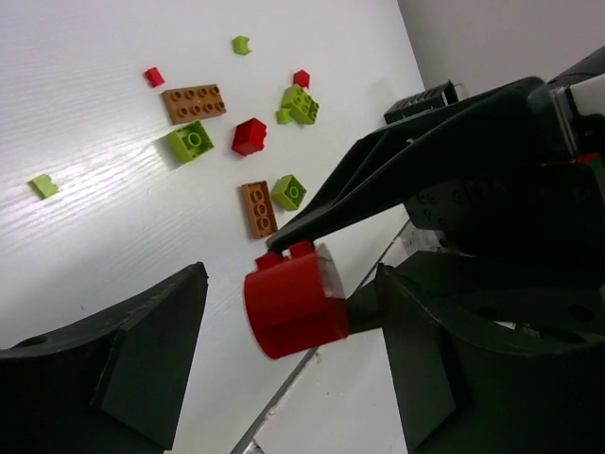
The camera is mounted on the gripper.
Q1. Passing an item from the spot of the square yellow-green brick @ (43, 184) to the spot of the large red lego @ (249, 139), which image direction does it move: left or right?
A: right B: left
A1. A

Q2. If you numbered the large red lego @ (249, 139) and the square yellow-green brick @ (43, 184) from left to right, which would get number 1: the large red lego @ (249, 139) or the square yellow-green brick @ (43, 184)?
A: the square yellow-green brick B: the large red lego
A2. A

